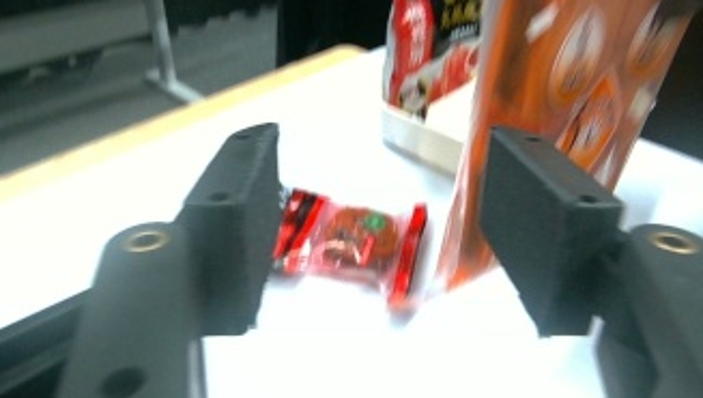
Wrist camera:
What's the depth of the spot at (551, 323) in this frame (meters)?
~0.084 meters.
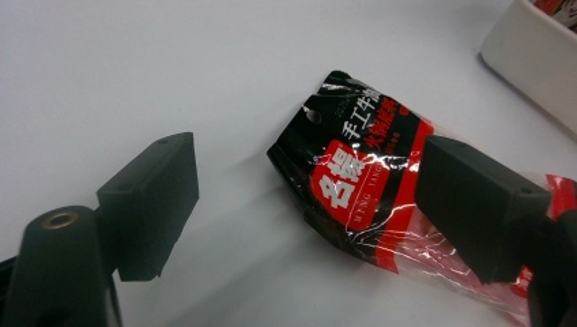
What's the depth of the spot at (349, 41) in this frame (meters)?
~0.218 meters.
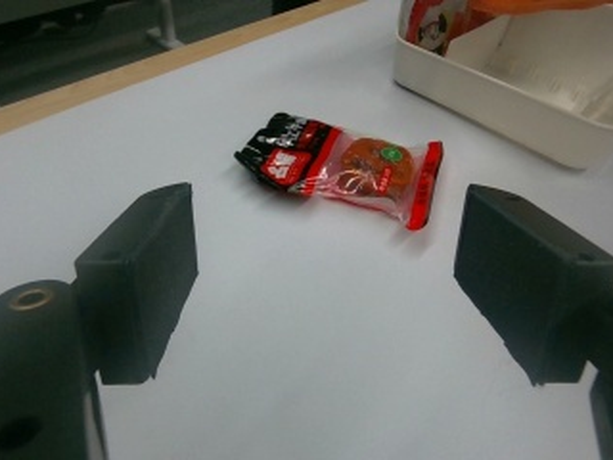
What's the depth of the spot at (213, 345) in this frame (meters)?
~0.237 meters.
